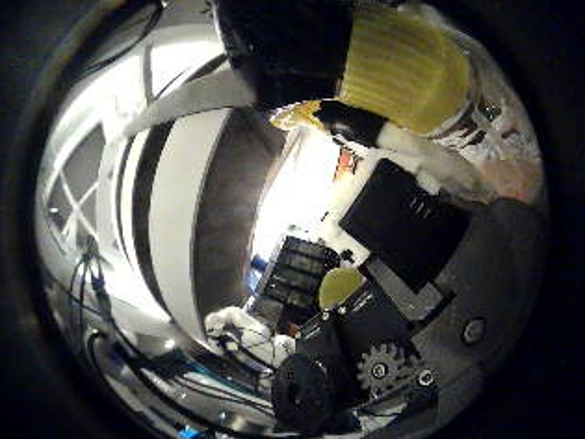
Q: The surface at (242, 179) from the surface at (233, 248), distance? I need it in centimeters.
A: ~131.6 cm.
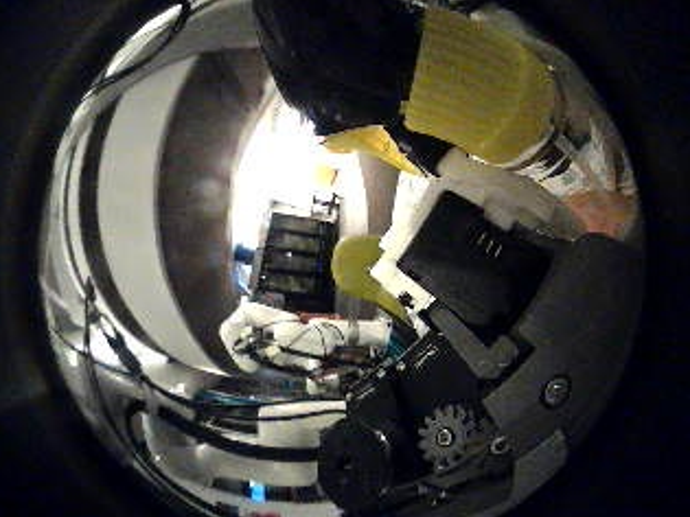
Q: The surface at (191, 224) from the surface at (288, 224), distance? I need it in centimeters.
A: ~241.1 cm.
